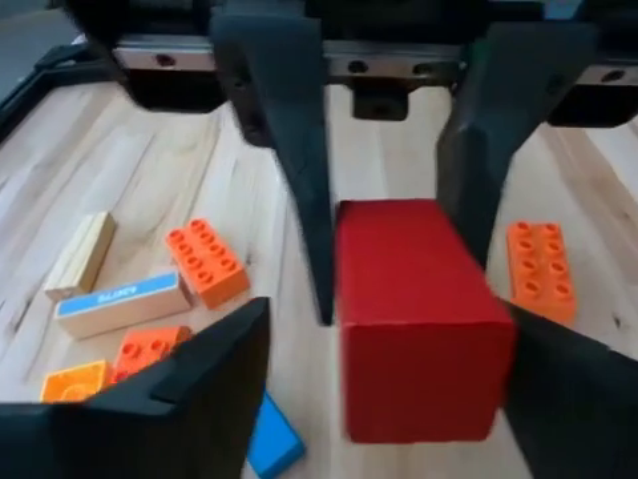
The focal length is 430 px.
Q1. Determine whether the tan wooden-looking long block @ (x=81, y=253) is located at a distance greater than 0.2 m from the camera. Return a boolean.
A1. true

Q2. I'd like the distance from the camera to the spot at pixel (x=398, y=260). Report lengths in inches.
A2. About 3.6 in.

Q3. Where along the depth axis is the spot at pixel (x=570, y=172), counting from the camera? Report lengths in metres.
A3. I'd say 0.327 m.

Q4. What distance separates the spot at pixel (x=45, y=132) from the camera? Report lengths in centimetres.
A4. I'd estimate 47.7 cm.

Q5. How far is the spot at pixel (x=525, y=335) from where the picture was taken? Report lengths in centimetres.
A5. 8.2 cm or so.

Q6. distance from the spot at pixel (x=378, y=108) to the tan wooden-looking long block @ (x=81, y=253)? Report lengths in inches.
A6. About 9.9 in apart.

